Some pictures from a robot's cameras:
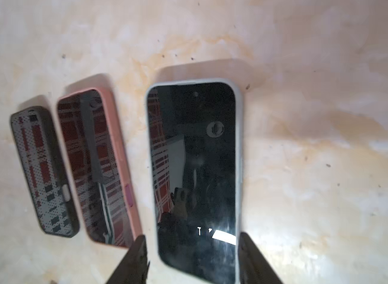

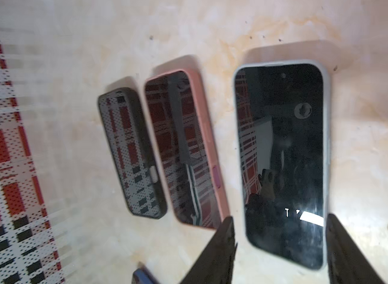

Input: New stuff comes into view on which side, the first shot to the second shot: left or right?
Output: left
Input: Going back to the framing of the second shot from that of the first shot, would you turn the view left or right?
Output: left
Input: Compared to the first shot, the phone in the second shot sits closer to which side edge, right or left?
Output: right
